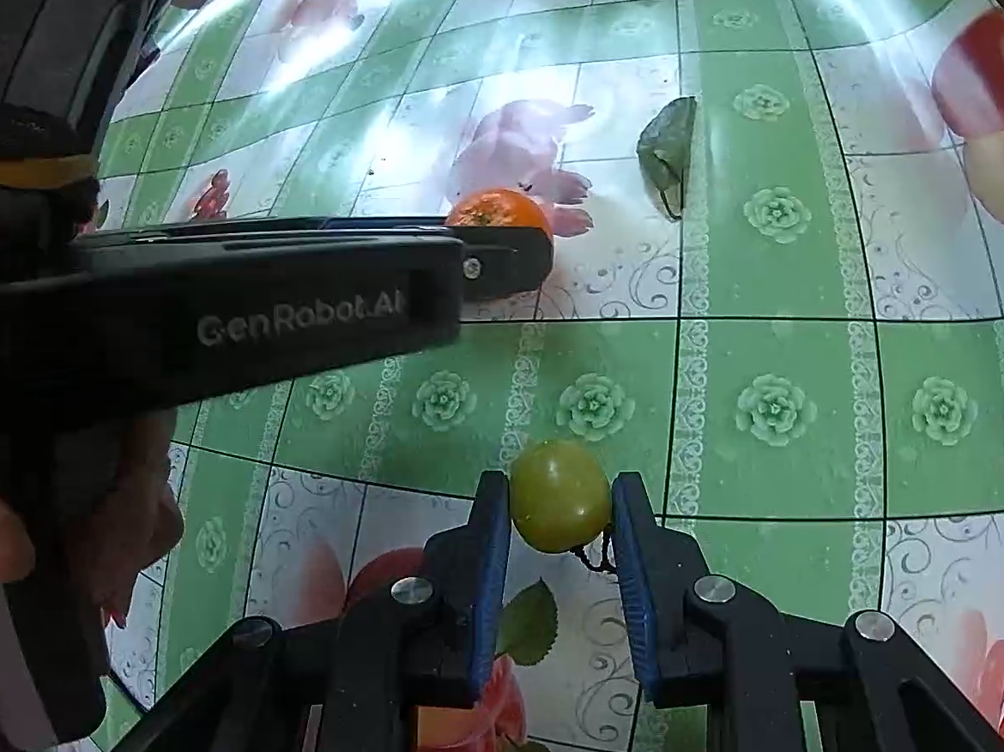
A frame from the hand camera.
**Question:** Along the viewing direction, how far away is the table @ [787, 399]? Roughly is fine. Don't use digits.
**Answer:** Fourteen centimetres

**Question:** Say the depth of the small green fruit. Roughly is fine. Don't use digits.
**Answer:** Eleven centimetres

**Question:** How wide is the small green fruit, for grasping purposes? Roughly is fine. Don't use digits.
**Answer:** Two centimetres

